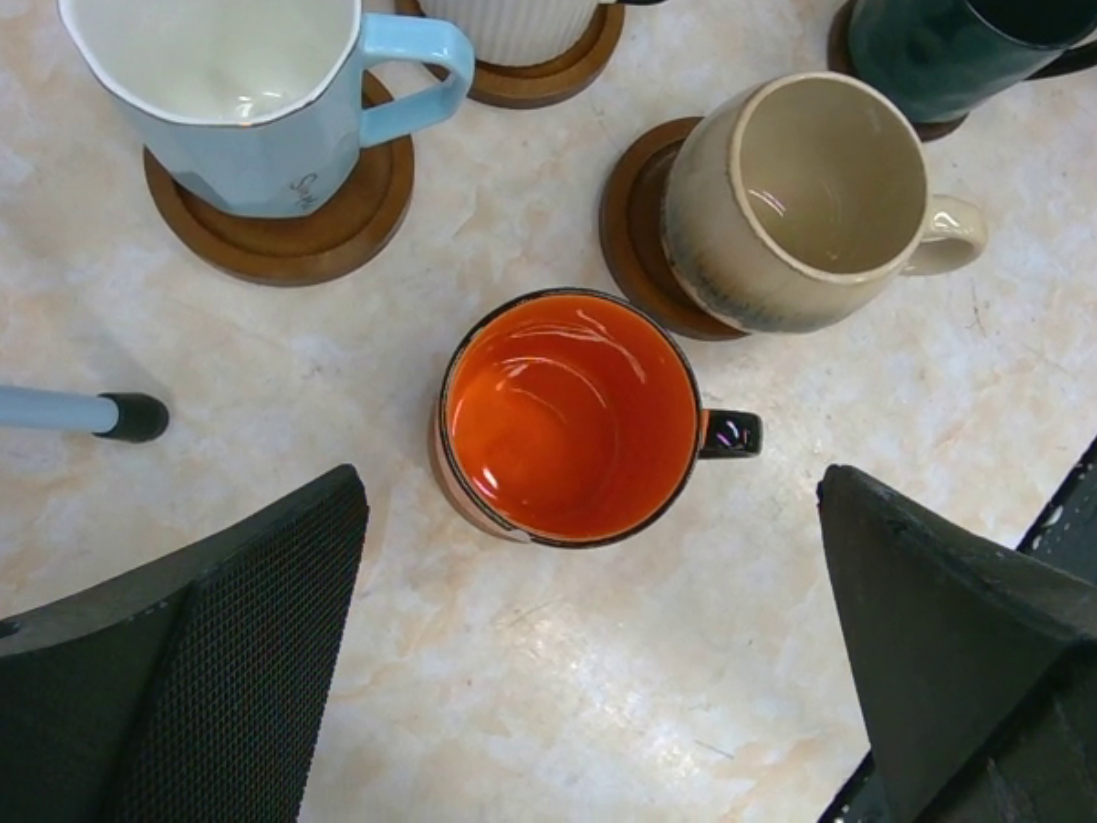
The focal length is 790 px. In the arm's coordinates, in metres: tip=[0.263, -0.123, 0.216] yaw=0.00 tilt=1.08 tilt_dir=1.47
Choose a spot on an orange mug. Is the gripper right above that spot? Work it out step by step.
Orange mug: pixel (572, 418)
Where the gripper would land: (507, 518)
Gap right in the image: about 0.027 m
Gap up in the image: about 0.042 m
Image right, in the arm's axes = (cos(yaw), sin(yaw)) = (cos(0.00), sin(0.00)) = (1.000, 0.000)
Image up, in the arm's axes = (-sin(yaw), cos(yaw)) = (0.000, 1.000)
Move = gap right * image right + gap up * image up = 0.027 * (1.000, 0.000) + 0.042 * (0.000, 1.000) = (0.027, 0.042) m
Goal = tip + move = (0.263, -0.123) + (0.027, 0.042) = (0.290, -0.081) m
Distance to move = sqrt(0.027^2 + 0.042^2) = 0.050 m
Lined up (within 0.02 m)? 0.050 >= 0.02, so no
